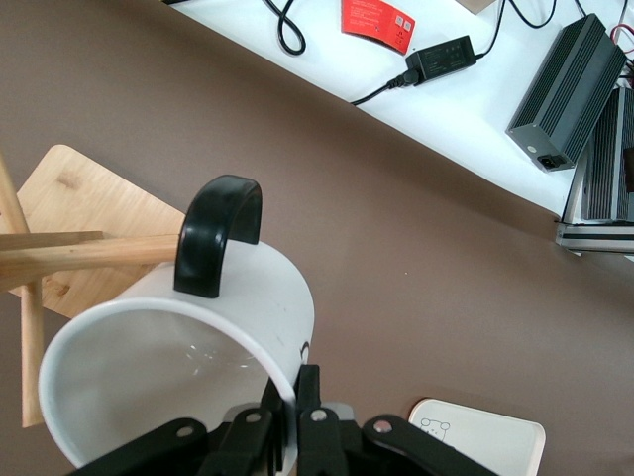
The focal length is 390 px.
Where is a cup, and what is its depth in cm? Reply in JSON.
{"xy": [190, 344], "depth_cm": 20.6}
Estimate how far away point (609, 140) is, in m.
0.698
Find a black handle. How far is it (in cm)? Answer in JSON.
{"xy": [225, 210], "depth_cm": 13.0}
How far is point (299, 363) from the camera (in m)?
0.148
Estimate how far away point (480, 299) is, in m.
0.639
